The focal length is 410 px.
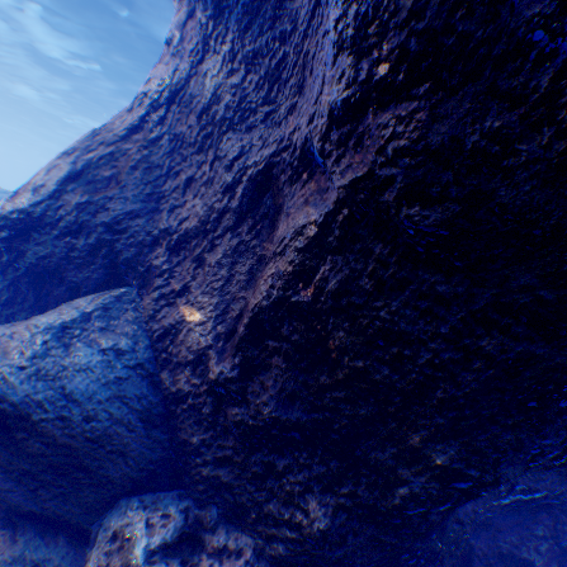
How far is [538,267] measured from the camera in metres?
1.84

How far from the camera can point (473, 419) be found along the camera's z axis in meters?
2.31

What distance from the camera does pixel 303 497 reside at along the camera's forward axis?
9.79 ft

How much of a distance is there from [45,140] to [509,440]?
51905 mm

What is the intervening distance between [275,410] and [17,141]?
58.7 metres

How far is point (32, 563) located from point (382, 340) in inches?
155

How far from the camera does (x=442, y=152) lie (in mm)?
1830

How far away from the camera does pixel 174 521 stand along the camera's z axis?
3.33 metres

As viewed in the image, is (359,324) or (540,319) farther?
(359,324)

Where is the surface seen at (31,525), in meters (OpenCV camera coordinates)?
(-2.41, 2.31, 4.02)

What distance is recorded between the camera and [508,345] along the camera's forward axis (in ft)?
6.81

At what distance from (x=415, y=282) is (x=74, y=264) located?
12.6 ft

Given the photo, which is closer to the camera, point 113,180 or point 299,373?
point 299,373

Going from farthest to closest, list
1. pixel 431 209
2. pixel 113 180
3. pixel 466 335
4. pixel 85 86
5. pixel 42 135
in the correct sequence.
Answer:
pixel 42 135, pixel 85 86, pixel 113 180, pixel 466 335, pixel 431 209

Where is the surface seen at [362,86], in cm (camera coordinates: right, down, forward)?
(40, -99, 200)

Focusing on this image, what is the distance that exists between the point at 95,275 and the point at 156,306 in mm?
979

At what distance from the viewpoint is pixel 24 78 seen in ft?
80.3

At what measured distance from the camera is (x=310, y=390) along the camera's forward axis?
283cm

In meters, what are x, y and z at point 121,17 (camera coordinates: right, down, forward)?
(-6.01, -9.90, 14.83)

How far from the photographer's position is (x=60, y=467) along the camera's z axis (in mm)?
3639

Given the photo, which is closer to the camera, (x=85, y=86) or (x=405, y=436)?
(x=405, y=436)

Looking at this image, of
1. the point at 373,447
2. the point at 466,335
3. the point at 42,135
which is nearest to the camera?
the point at 466,335

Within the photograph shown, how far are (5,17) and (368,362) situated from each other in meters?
22.4
